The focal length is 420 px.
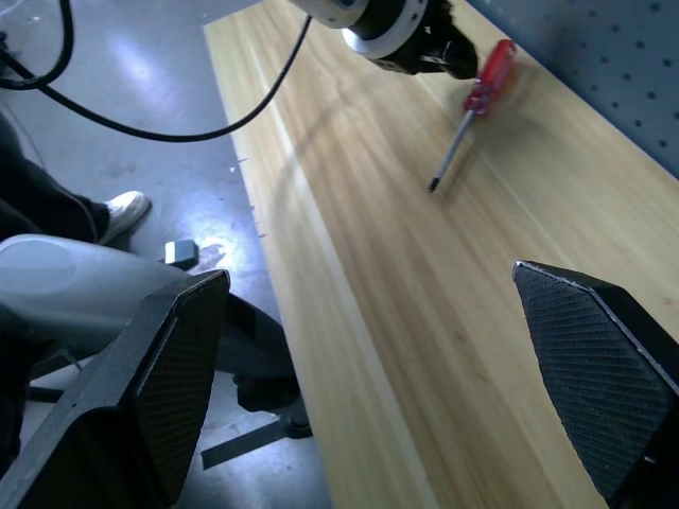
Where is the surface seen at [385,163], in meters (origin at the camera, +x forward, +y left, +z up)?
(0.354, -0.043, 0.076)

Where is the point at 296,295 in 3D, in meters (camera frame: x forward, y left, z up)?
(0.306, 0.028, -0.031)

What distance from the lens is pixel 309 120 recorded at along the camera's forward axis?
1.337 ft

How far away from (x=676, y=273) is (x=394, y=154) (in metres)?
0.212

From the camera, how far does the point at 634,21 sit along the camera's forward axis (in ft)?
0.916

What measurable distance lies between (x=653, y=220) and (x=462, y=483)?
209 mm

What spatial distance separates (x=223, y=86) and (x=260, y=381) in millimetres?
362

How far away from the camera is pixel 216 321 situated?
9.5 cm

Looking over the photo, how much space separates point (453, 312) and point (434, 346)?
26 mm

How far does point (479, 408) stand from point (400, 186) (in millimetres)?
177

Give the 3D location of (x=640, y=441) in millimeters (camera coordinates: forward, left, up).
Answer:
(62, -46, -28)

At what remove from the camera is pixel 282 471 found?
88.3cm

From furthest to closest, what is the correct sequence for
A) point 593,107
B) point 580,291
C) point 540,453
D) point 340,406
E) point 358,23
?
1. point 593,107
2. point 358,23
3. point 340,406
4. point 540,453
5. point 580,291

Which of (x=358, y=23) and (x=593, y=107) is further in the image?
(x=593, y=107)

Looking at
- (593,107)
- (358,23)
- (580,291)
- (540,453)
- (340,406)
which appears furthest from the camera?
(593,107)

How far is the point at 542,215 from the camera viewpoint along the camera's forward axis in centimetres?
29.2

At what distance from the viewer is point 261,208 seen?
1.189 feet

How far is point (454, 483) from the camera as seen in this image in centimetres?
21.9

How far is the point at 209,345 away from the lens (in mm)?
89

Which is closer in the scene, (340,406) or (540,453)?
(540,453)

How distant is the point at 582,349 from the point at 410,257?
0.224 metres

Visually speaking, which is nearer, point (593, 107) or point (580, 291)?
point (580, 291)

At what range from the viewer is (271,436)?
0.920 metres
